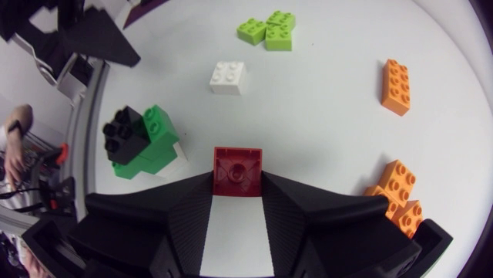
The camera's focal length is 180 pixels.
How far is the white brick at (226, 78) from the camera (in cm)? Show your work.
Real size ≈ 3.3 cm
Edge pixels: (211, 78), (243, 78)
Size in the image = 243 - 211 = 32 px
Depth = focal length * real size / size in the image = 180 * 3.3 / 32 = 18.6 cm
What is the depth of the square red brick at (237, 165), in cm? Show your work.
Real size ≈ 3.2 cm
Edge pixels: (236, 196), (238, 148)
Size in the image = sqrt((238 - 236)^2 + (196 - 148)^2) = 48 px
Depth = focal length * real size / size in the image = 180 * 3.2 / 48 = 12.0 cm
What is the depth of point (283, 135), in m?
0.157
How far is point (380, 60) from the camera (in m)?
0.161
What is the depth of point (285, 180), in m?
0.084
